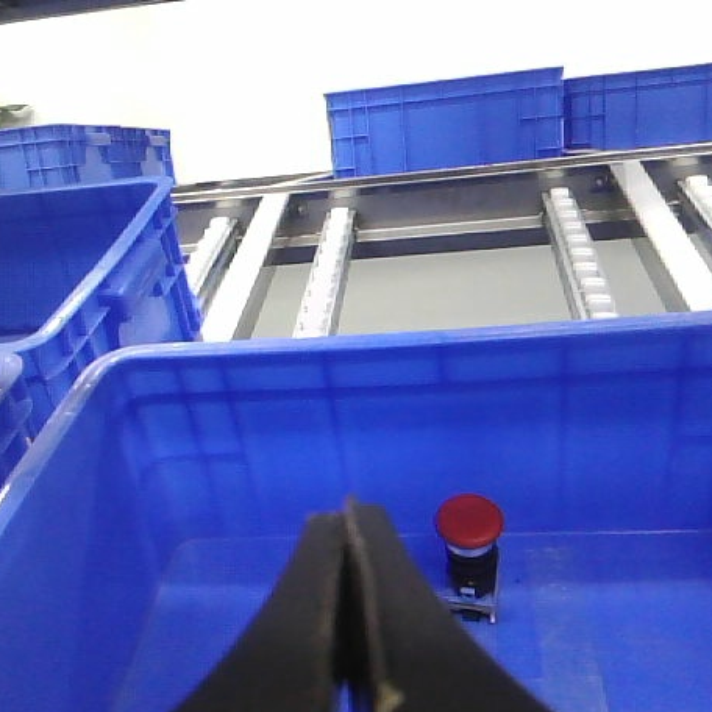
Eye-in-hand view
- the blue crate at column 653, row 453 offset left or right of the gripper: 19 cm to the right
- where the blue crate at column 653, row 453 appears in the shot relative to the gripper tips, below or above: above
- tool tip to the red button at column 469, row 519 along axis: 28 cm
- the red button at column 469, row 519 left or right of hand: right
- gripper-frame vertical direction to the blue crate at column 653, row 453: down
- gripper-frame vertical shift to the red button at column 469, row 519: 17 cm down
